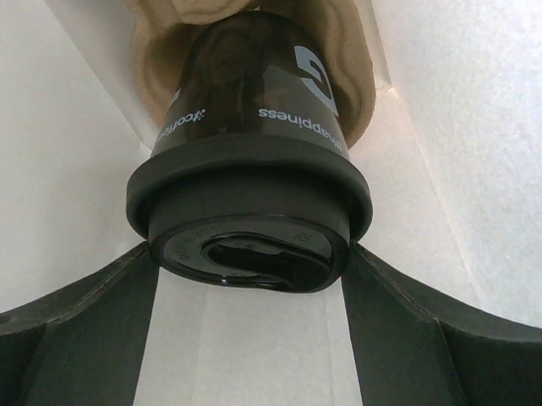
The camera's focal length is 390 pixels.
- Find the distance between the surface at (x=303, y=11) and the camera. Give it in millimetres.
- 172mm.
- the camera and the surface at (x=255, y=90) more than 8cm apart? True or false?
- True.
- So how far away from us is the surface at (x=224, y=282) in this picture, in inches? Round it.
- 6in.
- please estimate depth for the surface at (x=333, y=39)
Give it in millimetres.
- 175mm.
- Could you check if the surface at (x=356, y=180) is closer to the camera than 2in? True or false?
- False.
